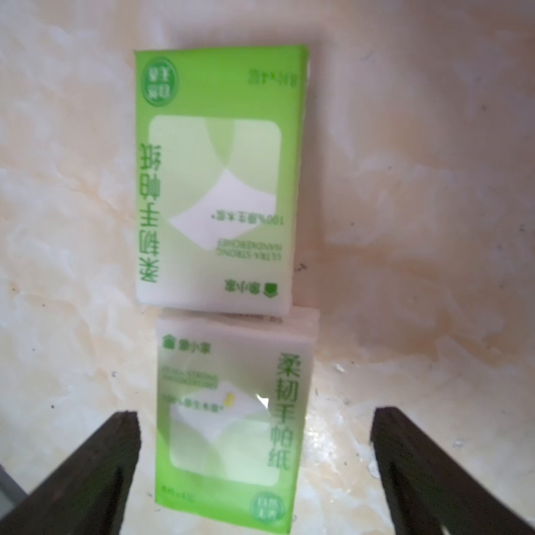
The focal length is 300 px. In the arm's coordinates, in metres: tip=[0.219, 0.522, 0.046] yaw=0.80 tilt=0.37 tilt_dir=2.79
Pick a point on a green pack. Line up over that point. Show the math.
Green pack: at (220, 101)
Where the gripper would land: (253, 429)
Offset right in the image: about -0.009 m
Offset up in the image: about 0.094 m
Image right, in the arm's axes = (cos(yaw), sin(yaw)) = (cos(0.80), sin(0.80)) = (0.697, 0.717)
Image up, in the arm's axes = (-sin(yaw), cos(yaw)) = (-0.717, 0.697)
Move = offset right * image right + offset up * image up = -0.009 * (0.697, 0.717) + 0.094 * (-0.717, 0.697) = (-0.074, 0.059) m
Target = tip + move = (0.219, 0.522) + (-0.074, 0.059) = (0.145, 0.581) m
Distance to move = sqrt((-0.074)^2 + 0.059^2) = 0.095 m
Lined up already (within 0.02 m)? 0.095 >= 0.02, so no
